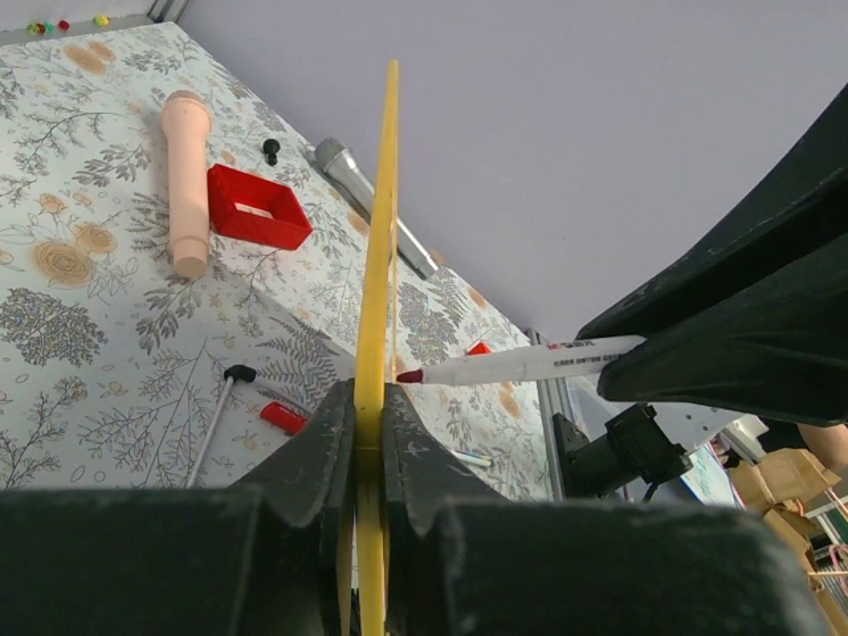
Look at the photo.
**Question:** Does the red eraser located at (x=276, y=414) fail to be farther from the lens than the marker located at (x=561, y=358)?
**Answer:** no

**Question:** Once the picture is given a quarter turn to the right, is the red eraser located at (x=276, y=414) positioned lower or higher than the marker located at (x=561, y=358)?
**Answer:** higher

**Question:** To pass between the marker located at (x=561, y=358) and the red eraser located at (x=276, y=414) without going around either, which side of the marker located at (x=561, y=358) should the fingers skim past, left or right?
**Answer:** left

**Question:** If the marker located at (x=561, y=358) were picked up and set down right beside the red eraser located at (x=276, y=414), would it have moved mostly toward the camera or away from the camera?
**Answer:** away from the camera

